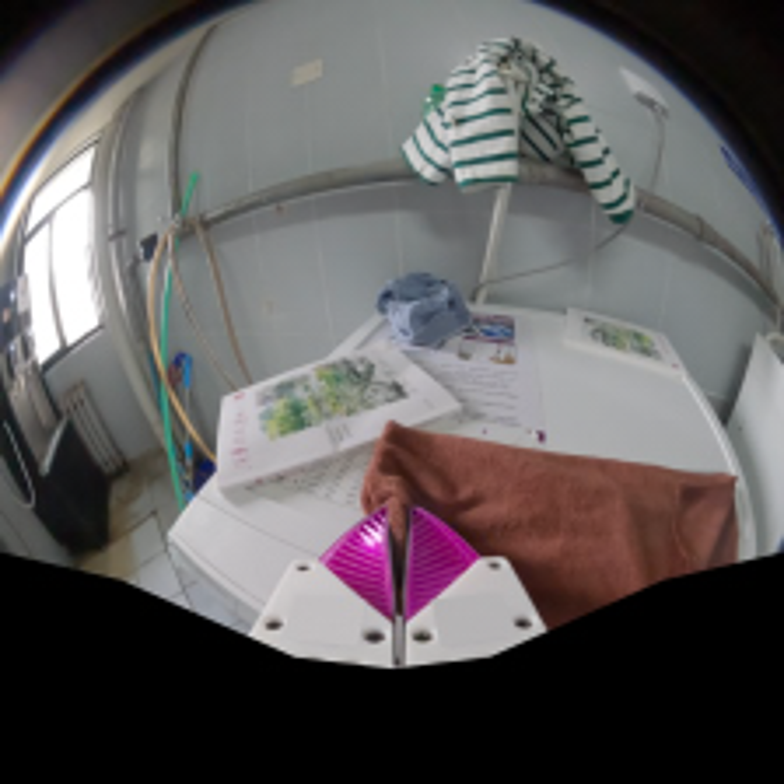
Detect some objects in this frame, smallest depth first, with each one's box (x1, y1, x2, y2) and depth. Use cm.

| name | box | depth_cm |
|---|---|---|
| white book | [217, 346, 462, 490] | 31.1 |
| white book | [564, 308, 682, 374] | 43.4 |
| metal pipe | [200, 158, 784, 308] | 44.7 |
| blue denim hat | [378, 273, 472, 346] | 45.1 |

